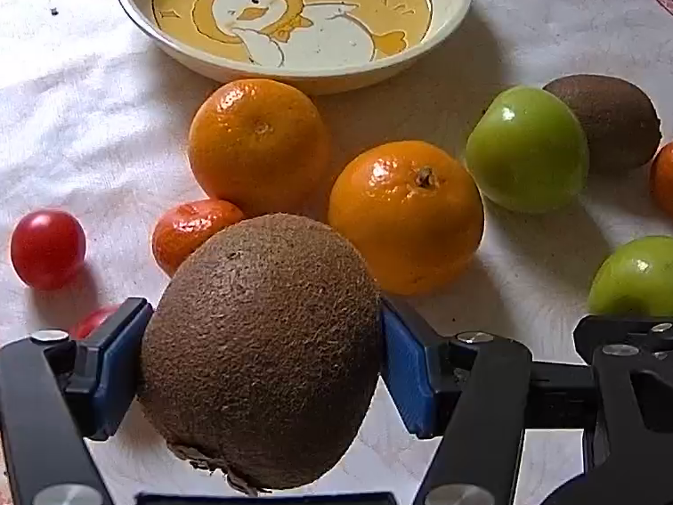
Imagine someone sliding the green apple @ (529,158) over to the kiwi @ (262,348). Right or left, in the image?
left

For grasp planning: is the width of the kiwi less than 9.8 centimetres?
yes

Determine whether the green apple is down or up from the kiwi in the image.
up

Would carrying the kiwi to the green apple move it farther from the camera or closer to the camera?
farther

